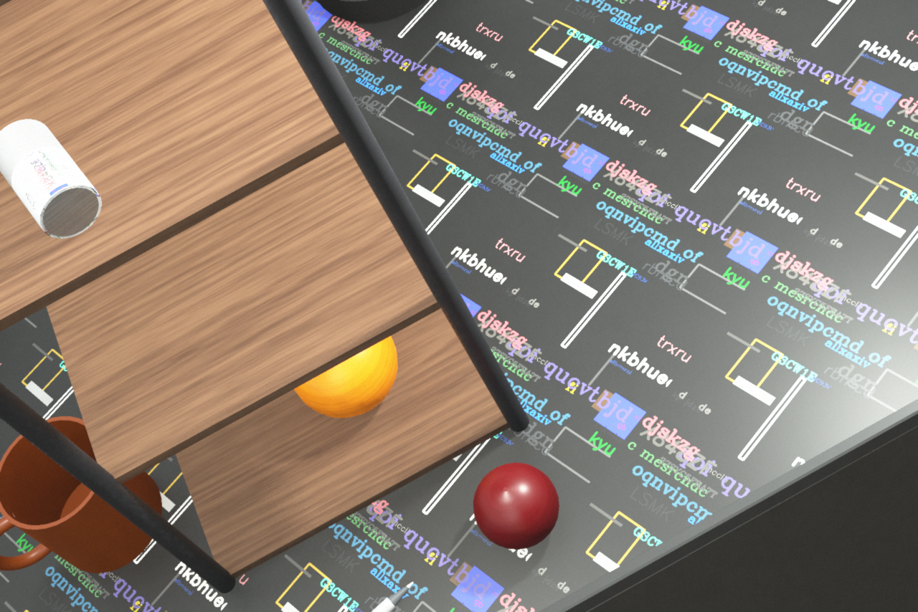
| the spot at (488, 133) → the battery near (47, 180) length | 0.495 meters |
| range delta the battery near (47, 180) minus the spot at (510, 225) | -0.384 meters |
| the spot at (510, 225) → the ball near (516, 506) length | 0.259 meters |
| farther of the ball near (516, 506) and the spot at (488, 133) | The spot at (488, 133) |
